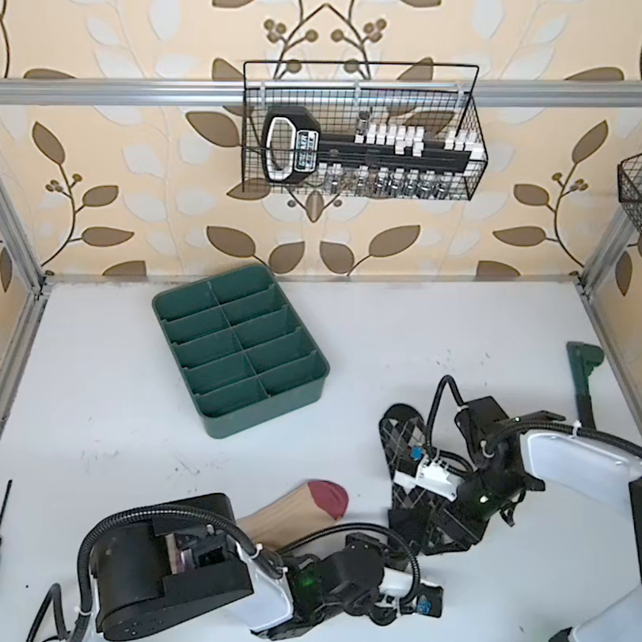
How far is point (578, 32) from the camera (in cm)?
87.5
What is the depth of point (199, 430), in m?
0.982
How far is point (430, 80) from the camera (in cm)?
93.2
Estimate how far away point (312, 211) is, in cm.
113.7
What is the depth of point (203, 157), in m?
1.026
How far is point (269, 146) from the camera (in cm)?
87.0
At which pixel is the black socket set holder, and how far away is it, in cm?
(294, 146), 84.9 cm
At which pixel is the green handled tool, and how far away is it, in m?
(584, 357), 1.071 m
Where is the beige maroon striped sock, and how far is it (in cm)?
(310, 506), 90.1 cm
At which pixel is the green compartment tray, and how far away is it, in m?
(246, 349), 1.028 m
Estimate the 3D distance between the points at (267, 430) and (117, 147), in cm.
56.0
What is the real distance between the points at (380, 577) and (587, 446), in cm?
27.2
